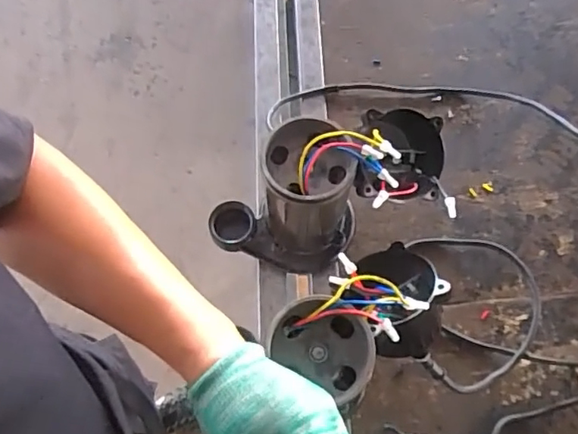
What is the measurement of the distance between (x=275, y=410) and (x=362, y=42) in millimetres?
582

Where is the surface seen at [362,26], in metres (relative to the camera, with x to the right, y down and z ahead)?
(0.110, -0.287, 0.785)

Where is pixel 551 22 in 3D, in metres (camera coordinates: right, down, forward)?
(0.395, -0.293, 0.785)

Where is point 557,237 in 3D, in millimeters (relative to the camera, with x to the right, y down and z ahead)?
(338, 25, 668)

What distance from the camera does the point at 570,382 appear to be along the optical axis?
2.000 ft

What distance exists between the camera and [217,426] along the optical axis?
35.2cm

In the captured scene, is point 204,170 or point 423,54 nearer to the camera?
point 423,54

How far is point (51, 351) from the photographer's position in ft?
1.04

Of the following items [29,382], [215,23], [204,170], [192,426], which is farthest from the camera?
[215,23]

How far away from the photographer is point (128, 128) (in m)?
1.66

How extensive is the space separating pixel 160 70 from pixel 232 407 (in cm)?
151.8

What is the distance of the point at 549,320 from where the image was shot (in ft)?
2.08

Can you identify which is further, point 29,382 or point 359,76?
point 359,76

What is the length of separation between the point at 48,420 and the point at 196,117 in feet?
4.47

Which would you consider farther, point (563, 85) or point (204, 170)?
point (204, 170)

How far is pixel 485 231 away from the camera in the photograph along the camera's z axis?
0.67 m

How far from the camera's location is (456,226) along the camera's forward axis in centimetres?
67.6

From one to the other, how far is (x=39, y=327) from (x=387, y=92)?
56.8cm

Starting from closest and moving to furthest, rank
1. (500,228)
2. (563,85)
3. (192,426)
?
(500,228) → (563,85) → (192,426)

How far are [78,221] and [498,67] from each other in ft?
2.07

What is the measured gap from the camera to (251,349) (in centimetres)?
38.8

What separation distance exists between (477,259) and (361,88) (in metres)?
0.28

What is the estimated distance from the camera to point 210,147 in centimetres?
155.6
